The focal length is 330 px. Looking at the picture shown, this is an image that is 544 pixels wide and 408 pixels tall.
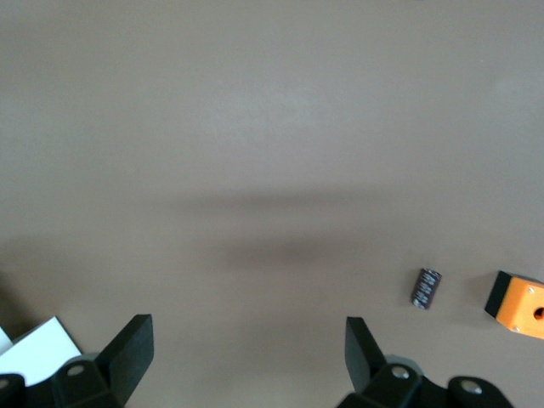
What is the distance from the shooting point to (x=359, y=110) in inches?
20.01

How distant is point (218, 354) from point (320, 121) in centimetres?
43.6

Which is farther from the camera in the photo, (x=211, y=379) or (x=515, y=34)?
(x=211, y=379)

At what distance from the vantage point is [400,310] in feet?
1.852

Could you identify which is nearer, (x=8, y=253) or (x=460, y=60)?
(x=460, y=60)

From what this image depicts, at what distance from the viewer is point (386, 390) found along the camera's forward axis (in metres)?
0.097

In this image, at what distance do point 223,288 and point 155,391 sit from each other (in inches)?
9.45

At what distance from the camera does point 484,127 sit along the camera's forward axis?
0.511 meters

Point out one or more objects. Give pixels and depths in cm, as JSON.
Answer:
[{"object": "orange box", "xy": [518, 304], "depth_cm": 49.8}, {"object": "small dark cylinder", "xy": [426, 288], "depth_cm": 53.2}]

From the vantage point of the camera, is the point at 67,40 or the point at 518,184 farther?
the point at 518,184

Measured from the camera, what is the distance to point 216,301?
564mm

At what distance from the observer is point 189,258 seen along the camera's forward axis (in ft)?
1.808

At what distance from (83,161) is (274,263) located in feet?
1.150

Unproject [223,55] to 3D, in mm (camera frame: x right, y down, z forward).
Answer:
(-77, -227, 496)

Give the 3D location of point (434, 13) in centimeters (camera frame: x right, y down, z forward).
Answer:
(23.8, -28.5, 48.3)

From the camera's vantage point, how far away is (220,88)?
50.4 cm

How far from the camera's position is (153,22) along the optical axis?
1.602 ft

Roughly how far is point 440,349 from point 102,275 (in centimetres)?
60.3
